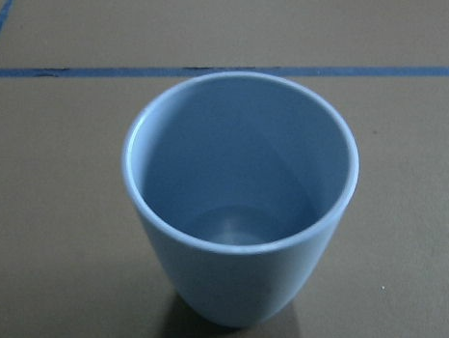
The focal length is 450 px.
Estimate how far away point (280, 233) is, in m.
0.23
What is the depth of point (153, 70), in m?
0.33
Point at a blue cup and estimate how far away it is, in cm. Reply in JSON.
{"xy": [240, 162], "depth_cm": 20.7}
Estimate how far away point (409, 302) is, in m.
0.23
